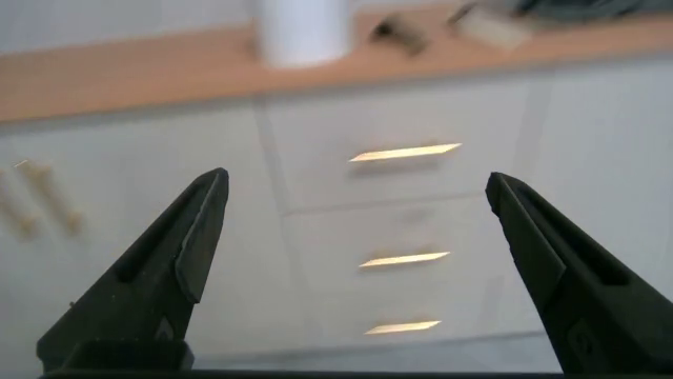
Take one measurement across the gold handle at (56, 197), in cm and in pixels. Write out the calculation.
Actual size ≈ 12.9 cm
Edges: (27, 160), (80, 227)
Apparent size = sqrt((80 - 27)^2 + (227 - 160)^2) = 85 px
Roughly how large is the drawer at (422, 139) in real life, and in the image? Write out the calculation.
Actual size ≈ 36.7 cm
Edges: (279, 154), (518, 130)
Apparent size = sqrt((518 - 279)^2 + (154 - 130)^2) = 240 px
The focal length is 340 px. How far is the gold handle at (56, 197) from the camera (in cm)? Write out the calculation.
Depth = focal length * actual size / apparent size = 340 * 12.9 / 85 = 51.6 cm
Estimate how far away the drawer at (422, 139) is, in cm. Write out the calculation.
Depth = focal length * actual size / apparent size = 340 * 36.7 / 240 = 52.0 cm
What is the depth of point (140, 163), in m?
0.513
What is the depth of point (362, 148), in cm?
52.3
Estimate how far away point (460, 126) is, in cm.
51.2
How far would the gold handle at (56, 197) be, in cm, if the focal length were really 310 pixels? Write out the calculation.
Depth = focal length * actual size / apparent size = 310 * 12.9 / 85 = 47.0 cm
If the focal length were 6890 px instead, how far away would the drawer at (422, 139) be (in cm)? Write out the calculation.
Depth = focal length * actual size / apparent size = 6890 * 36.7 / 240 = 1053.6 cm
